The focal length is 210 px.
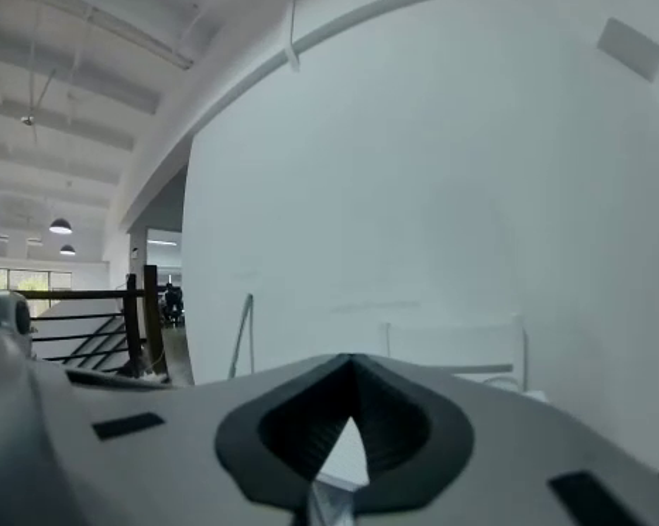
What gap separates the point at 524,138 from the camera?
1.177 ft

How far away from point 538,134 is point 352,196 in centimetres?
56.2

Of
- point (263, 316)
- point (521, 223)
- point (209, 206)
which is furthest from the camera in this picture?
point (209, 206)

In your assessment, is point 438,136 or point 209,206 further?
point 209,206

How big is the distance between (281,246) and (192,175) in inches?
40.55

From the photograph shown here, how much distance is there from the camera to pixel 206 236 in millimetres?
1084

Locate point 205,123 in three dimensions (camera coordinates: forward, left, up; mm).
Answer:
(1219, 899, 950)

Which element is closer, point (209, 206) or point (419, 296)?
point (419, 296)

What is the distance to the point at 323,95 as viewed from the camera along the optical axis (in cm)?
69.4

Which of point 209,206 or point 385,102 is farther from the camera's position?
point 209,206

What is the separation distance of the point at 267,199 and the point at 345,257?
42.7 centimetres

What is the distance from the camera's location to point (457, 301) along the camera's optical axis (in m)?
0.470

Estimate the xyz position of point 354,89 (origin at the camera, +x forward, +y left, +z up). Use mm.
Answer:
(621, -79, 625)

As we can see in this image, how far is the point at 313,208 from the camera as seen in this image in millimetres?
705

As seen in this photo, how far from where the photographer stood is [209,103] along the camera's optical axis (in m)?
1.102

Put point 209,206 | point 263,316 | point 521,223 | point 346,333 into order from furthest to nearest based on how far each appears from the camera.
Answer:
point 209,206, point 263,316, point 346,333, point 521,223

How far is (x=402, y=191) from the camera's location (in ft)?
1.781

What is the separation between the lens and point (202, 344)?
111.4cm

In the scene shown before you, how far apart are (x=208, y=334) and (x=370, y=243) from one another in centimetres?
101.1

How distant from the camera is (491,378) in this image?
0.409 meters

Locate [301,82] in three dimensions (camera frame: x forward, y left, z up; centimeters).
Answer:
(76.3, 14.7, 80.0)

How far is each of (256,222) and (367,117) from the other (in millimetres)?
589

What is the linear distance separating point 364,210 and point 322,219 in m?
0.151
